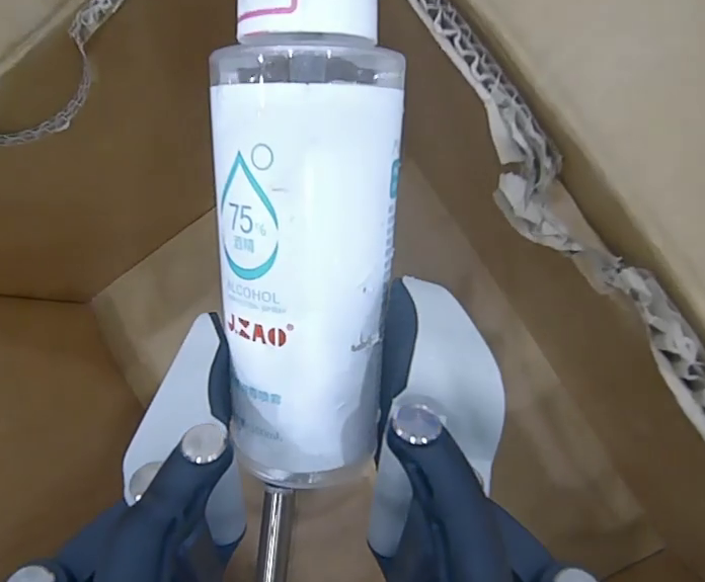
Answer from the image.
- Need the farther of the spray bottle at 305,208 and pixel 575,200 from the camera.
= pixel 575,200
- Tell me the distance from the camera to the possibly metal rod at 272,563. (in cm) Digits only.
= 26.5
- Let me know the depth of pixel 277,513. (in cm) Digits only.
= 26.5
- Could you estimate how far pixel 76,119 is from the camera in cm? Digits only.
= 17.8
